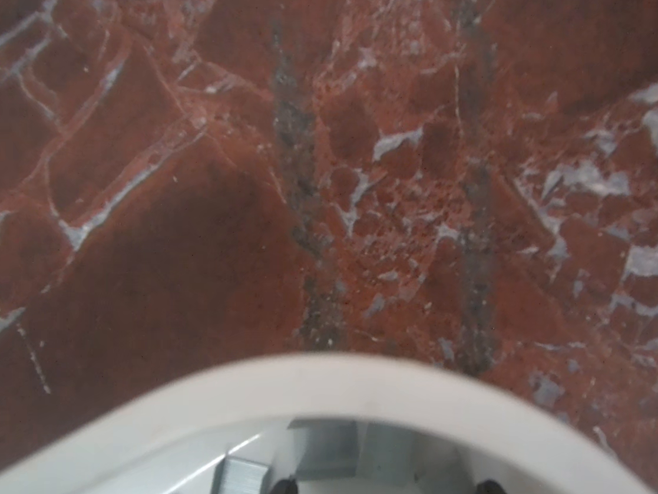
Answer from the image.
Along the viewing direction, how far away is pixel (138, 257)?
The z-distance from the camera to pixel (138, 257) is 11.9 cm.

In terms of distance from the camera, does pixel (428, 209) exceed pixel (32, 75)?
no

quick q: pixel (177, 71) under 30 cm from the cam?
yes

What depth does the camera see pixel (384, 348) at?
In camera coordinates, pixel (384, 348) has a depth of 10.5 cm.

